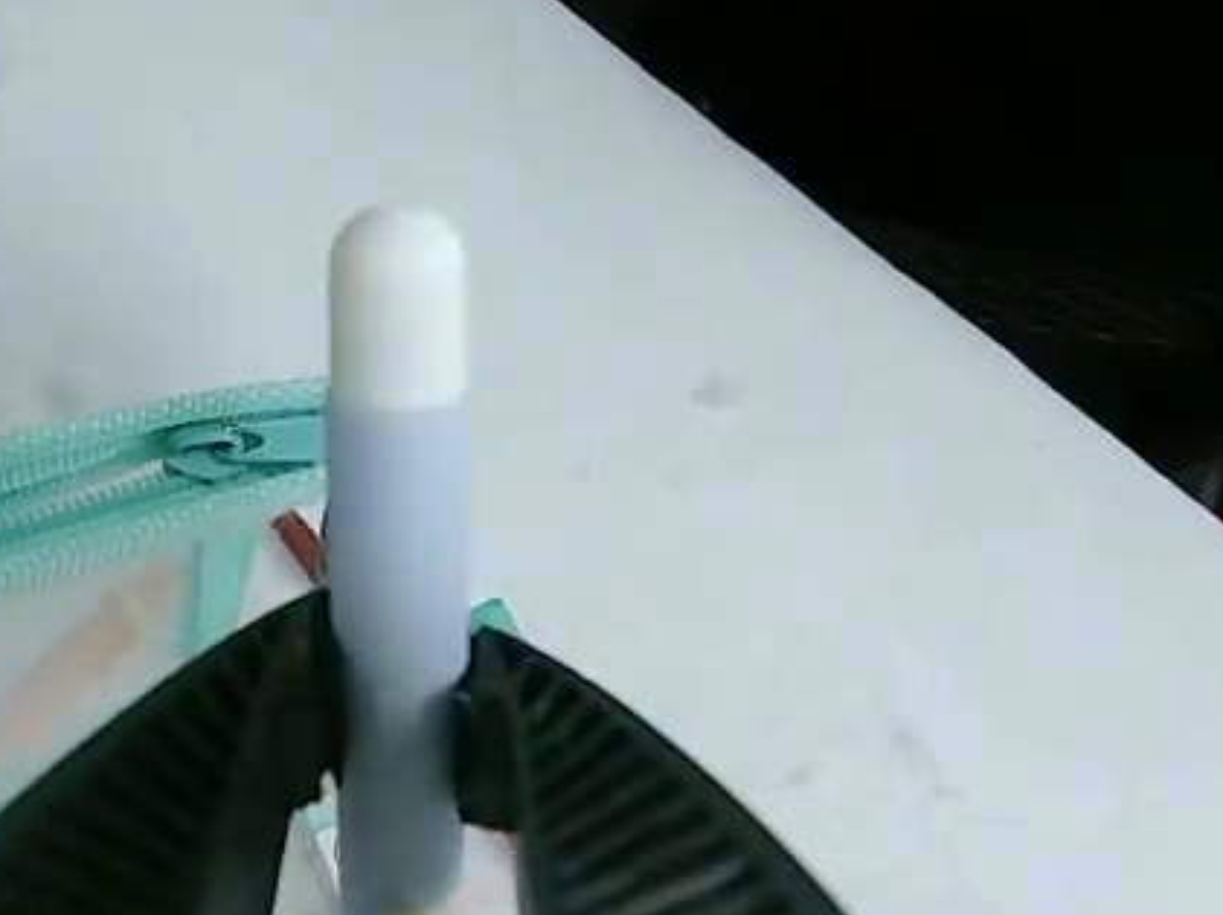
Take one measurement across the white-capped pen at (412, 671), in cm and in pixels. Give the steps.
Actual size ≈ 1.2 cm
Edges: (344, 671), (463, 671)
Apparent size = 463 − 344 = 119 px
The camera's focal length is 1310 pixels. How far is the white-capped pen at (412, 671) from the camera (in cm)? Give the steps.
Distance = focal length × actual size / apparent size = 1310 × 1.2 / 119 = 13.2 cm
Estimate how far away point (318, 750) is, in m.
0.125
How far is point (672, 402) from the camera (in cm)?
45.2
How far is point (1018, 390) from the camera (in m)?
0.482
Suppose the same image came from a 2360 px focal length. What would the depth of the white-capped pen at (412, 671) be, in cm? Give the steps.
Distance = focal length × actual size / apparent size = 2360 × 1.2 / 119 = 23.8 cm
